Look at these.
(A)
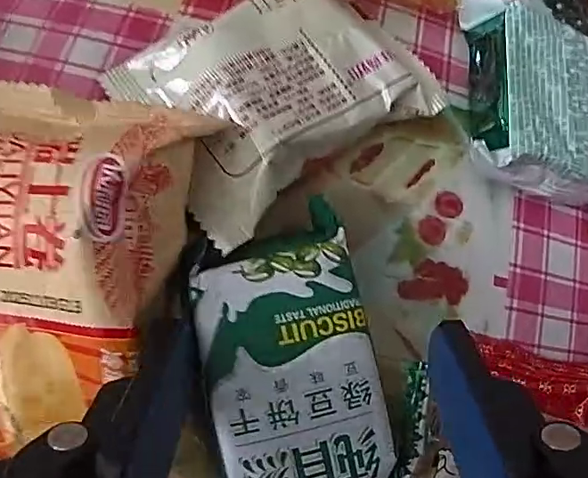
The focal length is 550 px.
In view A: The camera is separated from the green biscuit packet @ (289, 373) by 12.2cm.
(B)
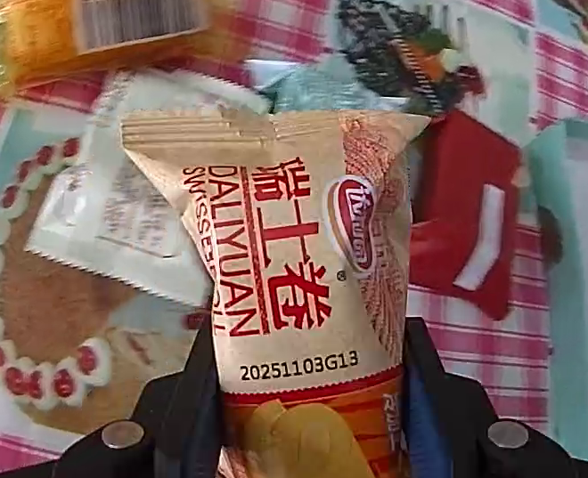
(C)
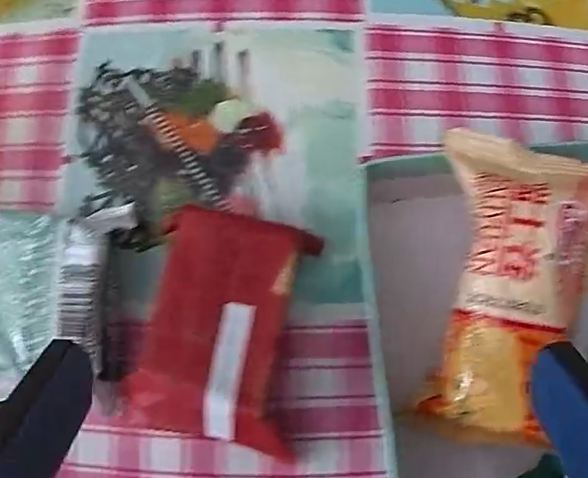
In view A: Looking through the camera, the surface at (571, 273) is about 17.3cm away.
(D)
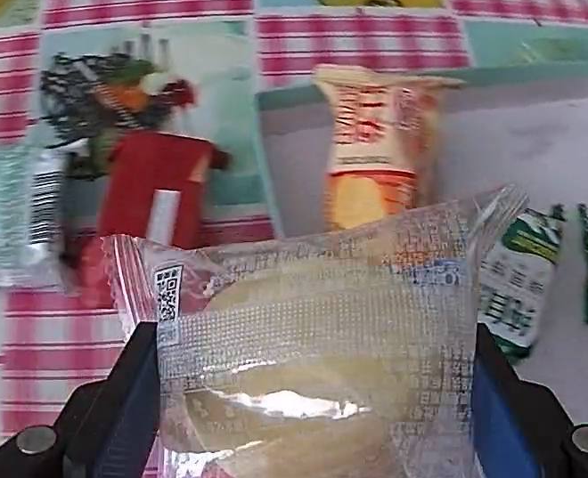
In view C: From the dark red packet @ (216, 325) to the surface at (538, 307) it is 9.5cm.
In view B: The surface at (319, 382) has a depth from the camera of 9.3cm.
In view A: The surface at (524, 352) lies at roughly 15.9cm from the camera.
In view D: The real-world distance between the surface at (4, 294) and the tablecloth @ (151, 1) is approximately 18.3cm.
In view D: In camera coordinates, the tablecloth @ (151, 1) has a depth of 28.8cm.
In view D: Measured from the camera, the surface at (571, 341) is 22.3cm away.
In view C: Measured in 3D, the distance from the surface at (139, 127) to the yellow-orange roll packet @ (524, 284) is 15.3cm.
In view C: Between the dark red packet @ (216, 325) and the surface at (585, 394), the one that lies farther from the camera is the dark red packet @ (216, 325).
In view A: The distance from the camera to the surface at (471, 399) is 9.0cm.
